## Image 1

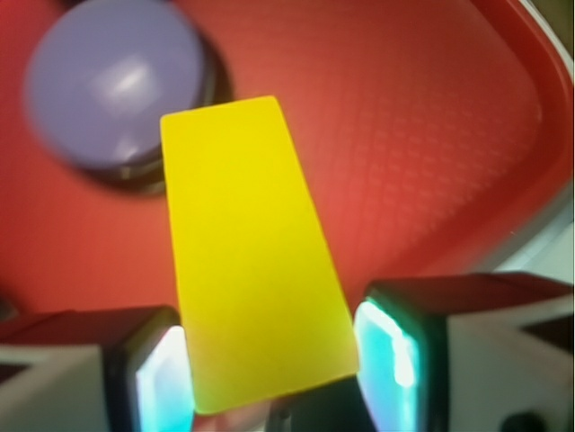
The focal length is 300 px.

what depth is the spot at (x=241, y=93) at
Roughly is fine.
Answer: 6 in
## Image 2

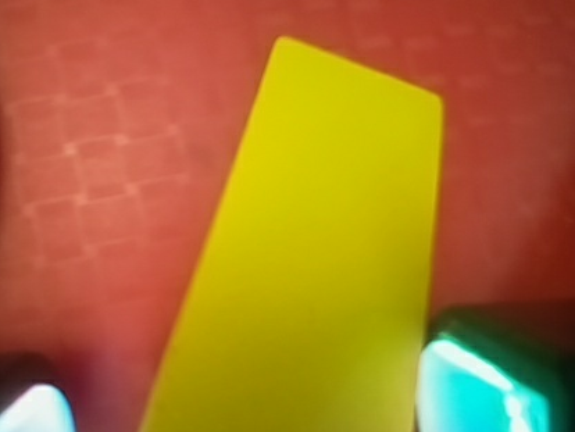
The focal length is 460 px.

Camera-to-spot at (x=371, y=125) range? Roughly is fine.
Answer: 3 in
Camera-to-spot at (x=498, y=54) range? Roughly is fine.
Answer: 3 in
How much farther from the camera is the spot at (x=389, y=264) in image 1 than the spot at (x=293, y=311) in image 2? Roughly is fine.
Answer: 3 in
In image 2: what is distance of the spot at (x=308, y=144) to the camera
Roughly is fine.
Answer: 3 in
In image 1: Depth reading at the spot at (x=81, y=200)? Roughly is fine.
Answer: 6 in
